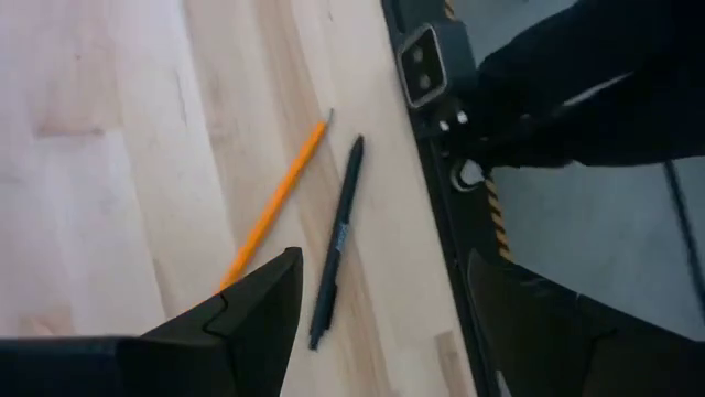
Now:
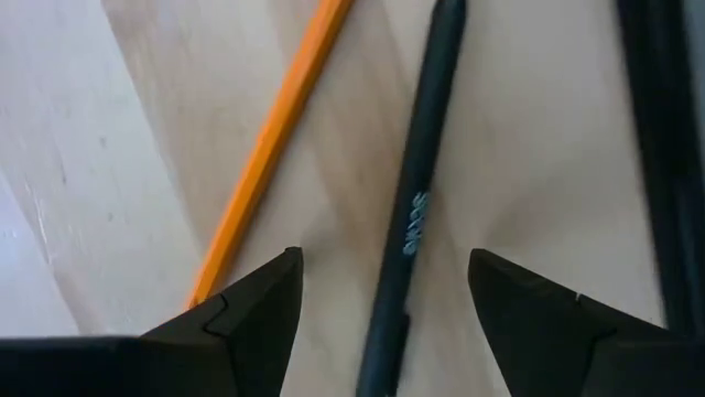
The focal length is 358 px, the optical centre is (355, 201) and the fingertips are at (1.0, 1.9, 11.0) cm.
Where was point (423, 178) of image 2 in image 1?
[346, 214]
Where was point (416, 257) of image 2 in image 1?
[341, 255]
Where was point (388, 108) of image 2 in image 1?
[330, 189]
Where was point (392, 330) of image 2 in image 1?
[329, 293]
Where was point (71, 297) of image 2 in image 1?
[161, 279]
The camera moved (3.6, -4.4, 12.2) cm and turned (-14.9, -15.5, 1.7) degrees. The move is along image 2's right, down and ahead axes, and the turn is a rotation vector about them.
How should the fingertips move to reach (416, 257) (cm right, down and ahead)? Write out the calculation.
Same point in image 1: (341, 255)
Lens distortion: small
Corrected for the turn = (341, 255) rotated by (14.9, 15.5, -1.7) degrees = (440, 160)
Shift in y = 160 - 257 = -97 px
Pixels from centre = 160 - 201 = -41 px
Depth = (focal length * move down - pixels from centre * move ahead) / shift = (358 * (-4.4) - (-41) * 12.2) / (-97) = (-1575.2 - (-500.2)) / (-97) = -1075 / (-97) = 11.1 cm
Right of the camera = (x - centre x) * depth / focal length = (416 - 355) * 11.1 / 358 = 1.9 cm
Down from the camera = (y - centre y) * depth / focal length = (257 - 201) * 11.1 / 358 = 1.7 cm
From the fingertips = (right, down, depth) - fingertips = (1.9, 1.7, 11.1) - (1.0, 1.9, 11.0) = (0.9, -0.2, 0.1) cm
Between the fingers? yes
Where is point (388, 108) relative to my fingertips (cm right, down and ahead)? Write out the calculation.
Same point in image 1: (330, 189)
Lens distortion: small
Corrected for the turn = (330, 189) rotated by (14.9, 15.5, -1.7) degrees = (428, 90)
Shift in x = 428 - 388 = 40 px
Pixels from centre = 428 - 355 = 73 px
Depth = (focal length * move right - pixels from centre * move ahead) / shift = (358 * 3.6 - 73 * 12.2) / 40 = (1288.8 - 890.6) / 40 = 398.2 / 40 = 10.0 cm
Right of the camera = (x - centre x) * depth / focal length = (388 - 355) * 10.0 / 358 = 0.9 cm
Down from the camera = (y - centre y) * depth / focal length = (108 - 201) * 10.0 / 358 = -2.6 cm
From the fingertips = (right, down, depth) - fingertips = (0.9, -2.6, 10.0) - (1.0, 1.9, 11.0) = (-0.1, -4.5, -1.0) cm
Between the fingers? no
